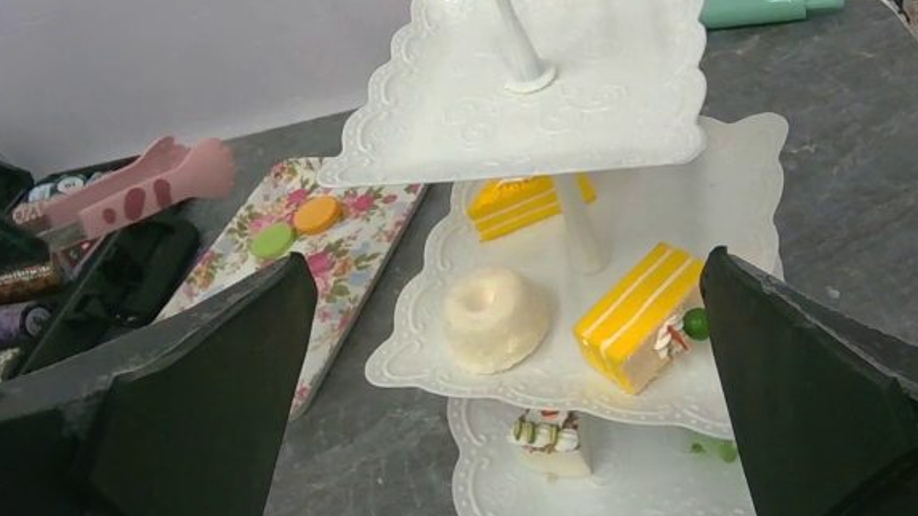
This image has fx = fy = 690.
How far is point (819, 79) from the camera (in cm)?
62.8
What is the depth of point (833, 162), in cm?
55.1
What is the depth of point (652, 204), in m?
0.383
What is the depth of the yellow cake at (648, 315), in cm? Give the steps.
Actual span ≈ 4.1 cm
Endpoints: (618, 284), (682, 349)
Apparent span = √((682 - 618)² + (349 - 284)²) = 91 px
Distance from the camera = focal length · actual span / apparent span = 690 · 4.1 / 91 = 31.1 cm
